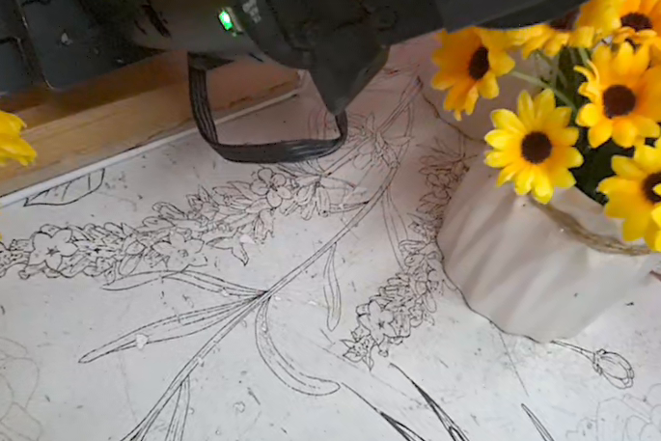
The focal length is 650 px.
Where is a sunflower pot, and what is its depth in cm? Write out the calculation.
Pixel: (545, 266)
Edges: (449, 201), (611, 306)
Apparent size = √((611 - 449)² + (306 - 201)²) = 193 px
Real size ≈ 8.6 cm
Distance = focal length · real size / apparent size = 650 · 8.6 / 193 = 29.0 cm
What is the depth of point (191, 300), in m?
0.278
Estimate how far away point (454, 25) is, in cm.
15.1
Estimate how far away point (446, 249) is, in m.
0.328
